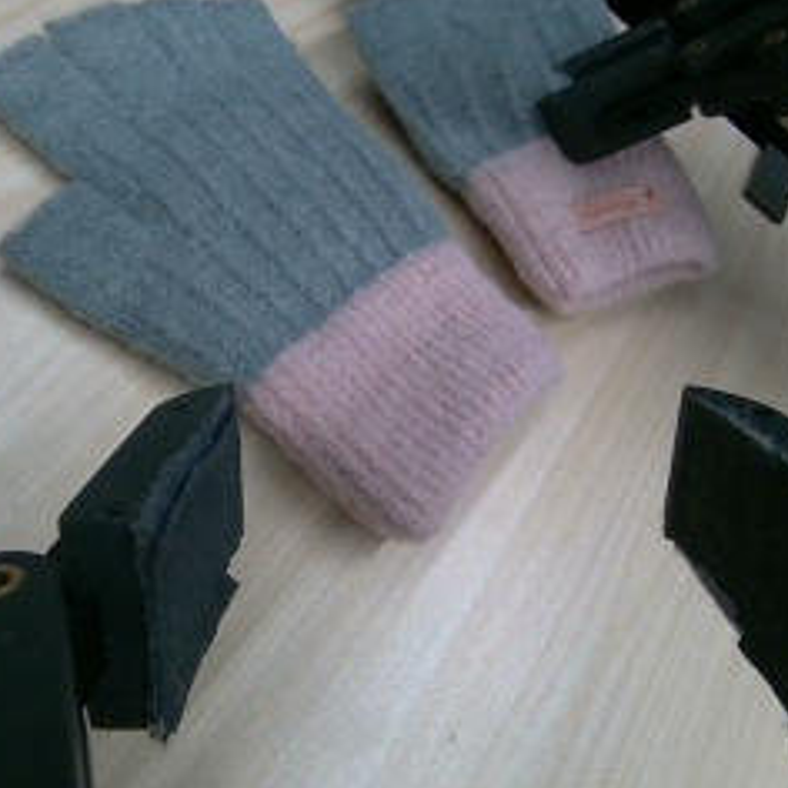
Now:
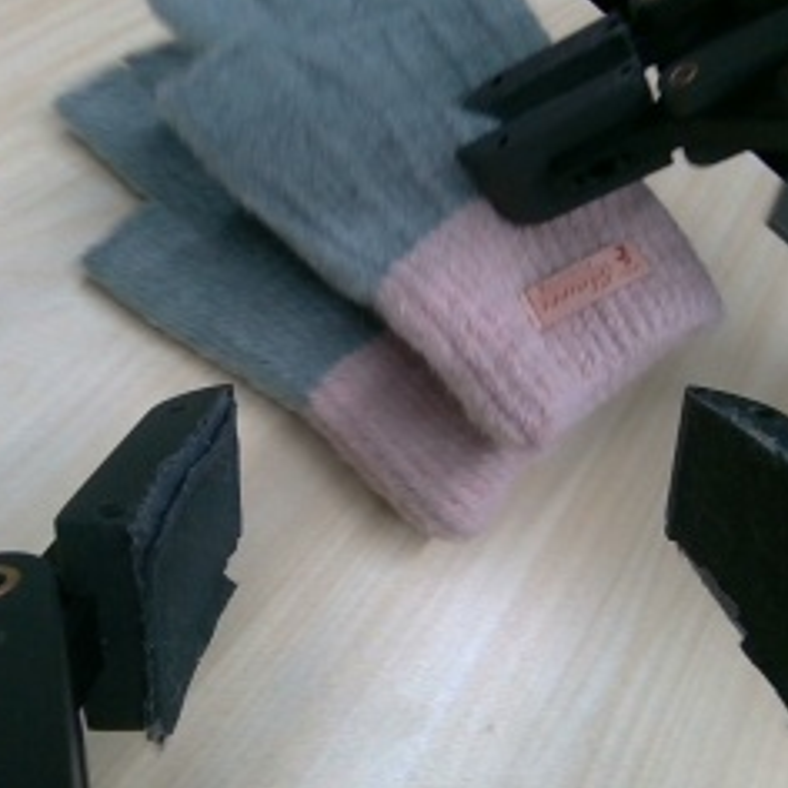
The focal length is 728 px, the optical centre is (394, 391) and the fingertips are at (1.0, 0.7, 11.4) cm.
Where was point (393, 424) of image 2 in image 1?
[341, 418]
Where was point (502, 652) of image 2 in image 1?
[464, 657]
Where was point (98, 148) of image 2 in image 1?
[16, 125]
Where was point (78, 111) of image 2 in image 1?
out of view
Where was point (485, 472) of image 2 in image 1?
[441, 468]
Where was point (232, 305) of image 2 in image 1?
[165, 294]
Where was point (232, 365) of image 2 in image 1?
[166, 359]
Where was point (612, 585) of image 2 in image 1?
[582, 581]
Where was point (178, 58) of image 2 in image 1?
[105, 25]
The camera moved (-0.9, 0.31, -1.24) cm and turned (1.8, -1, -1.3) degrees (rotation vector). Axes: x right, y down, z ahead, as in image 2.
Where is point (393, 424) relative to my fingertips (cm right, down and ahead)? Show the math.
Match in image 1: (341, 418)
Lens distortion: small
Corrected for the turn = (341, 418) rotated by (-1.8, 1, 1.3) degrees = (353, 440)
Disparity in x = 353 - 393 = -40 px
Pixels from centre = 353 - 394 = -41 px
Depth = (focal length * move right - pixels from centre * move ahead) / disparity = (728 * (-0.9) - (-41) * (-1.24)) / (-40) = (-655.2 - 50.84) / (-40) = -706.04 / (-40) = 17.7 cm
Right of the camera = (x - centre x) * depth / focal length = (393 - 394) * 17.7 / 728 = 0.0 cm
Down from the camera = (y - centre y) * depth / focal length = (424 - 391) * 17.7 / 728 = 0.8 cm
Offset = (right, down, depth) - fingertips = (0.0, 0.8, 17.7) - (1.0, 0.7, 11.4) = (-1.0, 0.1, 6.3) cm
Between the fingers? no
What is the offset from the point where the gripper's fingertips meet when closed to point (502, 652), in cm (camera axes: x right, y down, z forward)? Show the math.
Match in image 1: (464, 657)
Lens distortion: small
Corrected for the turn = (464, 657) rotated by (-1.8, 1, 1.3) degrees = (471, 685)
Disparity in y = 685 - 652 = 33 px
Pixels from centre = 685 - 391 = 294 px
Depth = (focal length * move down - pixels from centre * move ahead) / disparity = (728 * 0.31 - 294 * (-1.24)) / 33 = (225.68 - (-364.56)) / 33 = 590.24 / 33 = 17.9 cm
Right of the camera = (x - centre x) * depth / focal length = (502 - 394) * 17.9 / 728 = 2.7 cm
Down from the camera = (y - centre y) * depth / focal length = (652 - 391) * 17.9 / 728 = 6.4 cm
Offset = (right, down, depth) - fingertips = (2.7, 6.4, 17.9) - (1.0, 0.7, 11.4) = (1.7, 5.7, 6.5) cm
Between the fingers? no
